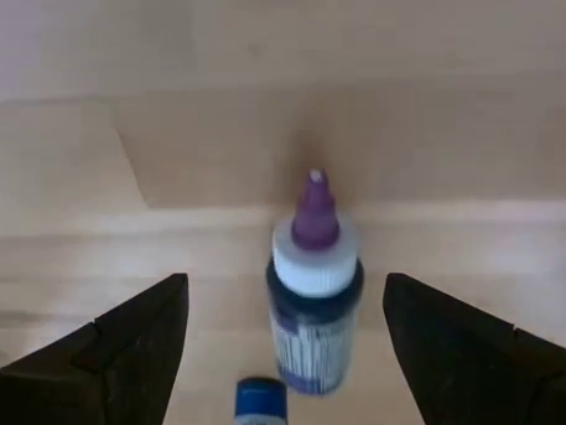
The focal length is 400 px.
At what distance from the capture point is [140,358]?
67 millimetres

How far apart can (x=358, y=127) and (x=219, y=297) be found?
11.3 centimetres

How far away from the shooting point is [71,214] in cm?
15.1

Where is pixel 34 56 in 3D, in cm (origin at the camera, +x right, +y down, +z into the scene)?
(-7.0, -4.4, 10.5)

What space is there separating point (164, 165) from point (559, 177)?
13.8 centimetres

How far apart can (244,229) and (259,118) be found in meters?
0.05

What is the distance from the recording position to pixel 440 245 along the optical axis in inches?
6.86

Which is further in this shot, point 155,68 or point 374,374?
point 374,374

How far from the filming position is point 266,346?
0.24 metres

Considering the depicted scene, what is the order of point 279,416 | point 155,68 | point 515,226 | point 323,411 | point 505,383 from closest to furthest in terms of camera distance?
point 505,383
point 155,68
point 515,226
point 279,416
point 323,411

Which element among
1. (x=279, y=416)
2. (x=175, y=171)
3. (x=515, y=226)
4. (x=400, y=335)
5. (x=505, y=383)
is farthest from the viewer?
(x=279, y=416)

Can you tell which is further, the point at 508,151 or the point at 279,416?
the point at 279,416

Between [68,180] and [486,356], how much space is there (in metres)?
0.14

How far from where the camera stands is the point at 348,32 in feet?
0.35

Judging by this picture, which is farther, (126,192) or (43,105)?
(126,192)

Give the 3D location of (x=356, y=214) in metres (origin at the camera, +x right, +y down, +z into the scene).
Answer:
(0.028, 0.001, 0.158)

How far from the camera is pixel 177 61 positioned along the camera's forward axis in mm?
110

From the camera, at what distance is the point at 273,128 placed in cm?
12.8

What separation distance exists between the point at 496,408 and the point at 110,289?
6.89 inches

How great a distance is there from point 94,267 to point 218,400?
0.592 feet

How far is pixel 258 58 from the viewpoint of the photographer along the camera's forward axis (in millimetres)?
111

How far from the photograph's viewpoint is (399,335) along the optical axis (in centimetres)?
8.9

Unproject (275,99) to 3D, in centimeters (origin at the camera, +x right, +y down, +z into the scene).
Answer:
(-0.3, -3.4, 12.1)
